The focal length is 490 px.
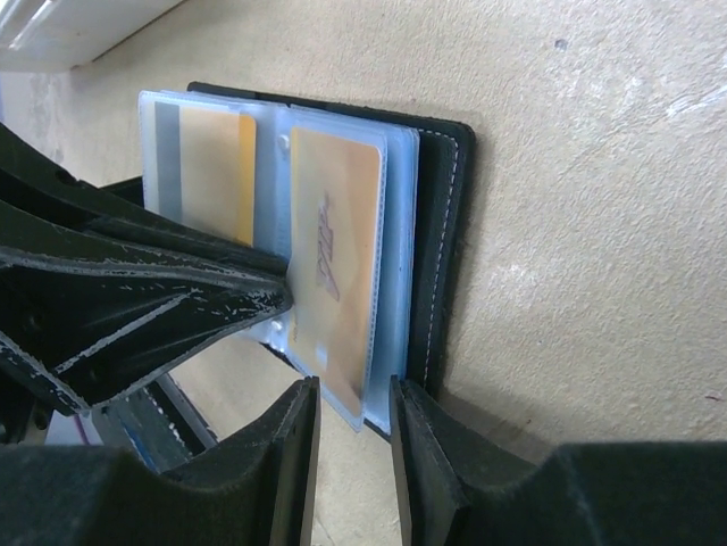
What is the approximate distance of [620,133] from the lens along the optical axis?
0.331ft

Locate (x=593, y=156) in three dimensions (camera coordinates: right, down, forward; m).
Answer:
(0.049, -0.025, 0.105)

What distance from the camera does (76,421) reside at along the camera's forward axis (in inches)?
20.45

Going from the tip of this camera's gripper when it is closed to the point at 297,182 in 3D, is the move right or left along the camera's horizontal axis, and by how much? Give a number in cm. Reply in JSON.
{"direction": "left", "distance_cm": 2.0}

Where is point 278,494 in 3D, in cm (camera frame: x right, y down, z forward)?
(-1.3, 3.4, 7.6)

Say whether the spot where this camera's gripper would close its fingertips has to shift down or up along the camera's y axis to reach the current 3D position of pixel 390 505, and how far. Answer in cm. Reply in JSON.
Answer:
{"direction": "down", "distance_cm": 5.6}

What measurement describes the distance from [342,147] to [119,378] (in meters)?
0.110

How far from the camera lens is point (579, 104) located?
106 mm

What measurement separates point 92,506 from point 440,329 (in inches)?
4.55

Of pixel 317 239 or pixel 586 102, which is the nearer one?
pixel 586 102

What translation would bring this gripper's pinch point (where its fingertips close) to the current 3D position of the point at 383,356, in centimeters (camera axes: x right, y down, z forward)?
(0.8, -0.3, 0.2)

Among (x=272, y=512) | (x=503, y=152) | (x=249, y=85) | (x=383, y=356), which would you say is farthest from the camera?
(x=249, y=85)

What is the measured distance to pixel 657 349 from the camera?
0.337 feet

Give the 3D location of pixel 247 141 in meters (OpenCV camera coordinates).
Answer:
(-0.041, -0.047, 0.176)

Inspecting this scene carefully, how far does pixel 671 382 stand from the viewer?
0.333ft

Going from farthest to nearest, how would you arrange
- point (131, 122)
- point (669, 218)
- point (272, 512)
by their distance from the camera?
point (131, 122) > point (669, 218) > point (272, 512)

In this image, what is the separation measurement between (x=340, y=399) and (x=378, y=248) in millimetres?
59

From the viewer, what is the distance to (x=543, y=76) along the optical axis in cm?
11.1

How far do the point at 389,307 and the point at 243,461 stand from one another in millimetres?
74

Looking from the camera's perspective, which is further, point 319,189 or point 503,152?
point 319,189

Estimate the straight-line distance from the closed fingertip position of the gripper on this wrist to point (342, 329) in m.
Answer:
0.016

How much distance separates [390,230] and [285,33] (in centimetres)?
8.8

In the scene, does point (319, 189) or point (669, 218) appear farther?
point (319, 189)

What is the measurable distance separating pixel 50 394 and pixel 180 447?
0.595ft

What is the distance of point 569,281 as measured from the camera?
114 millimetres

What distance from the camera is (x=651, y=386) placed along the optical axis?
10.5 cm

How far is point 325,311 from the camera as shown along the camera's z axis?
0.544 feet
